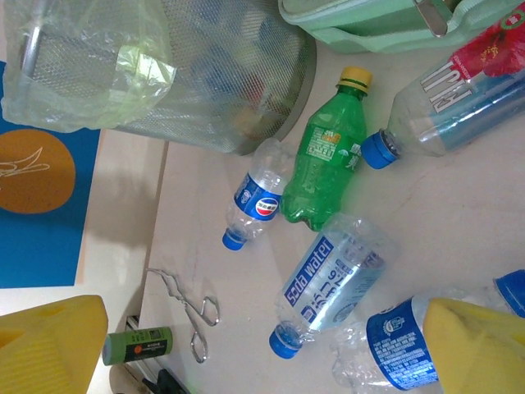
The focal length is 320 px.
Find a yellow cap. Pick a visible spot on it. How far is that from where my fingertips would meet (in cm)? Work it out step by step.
Where the fingertips would meet: at (265, 312), depth: about 9.4 cm
Yellow cap: at (354, 77), depth: about 30.3 cm
Forward = object depth - fingertip depth = 30.3 - 9.4 = 20.9 cm
Right of the fingertips: about 8.7 cm
Down from the fingertips: about -14.6 cm
Straight-line distance = sqrt(forward^2 + right^2 + down^2) = sqrt(20.9^2 + 8.7^2 + (-14.6)^2) = 26.9 cm
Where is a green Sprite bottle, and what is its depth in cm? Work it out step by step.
Pixel: (329, 153)
Edge pixels: (304, 220), (360, 68)
Apparent size = sqrt((360 - 304)^2 + (220 - 68)^2) = 162 px
Actual size: about 15.5 cm
Depth = focal length * actual size / apparent size = 320 * 15.5 / 162 = 30.6 cm
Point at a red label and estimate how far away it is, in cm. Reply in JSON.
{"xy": [495, 53], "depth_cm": 20.6}
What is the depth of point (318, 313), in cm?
28.4
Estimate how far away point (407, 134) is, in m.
0.25
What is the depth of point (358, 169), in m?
0.33
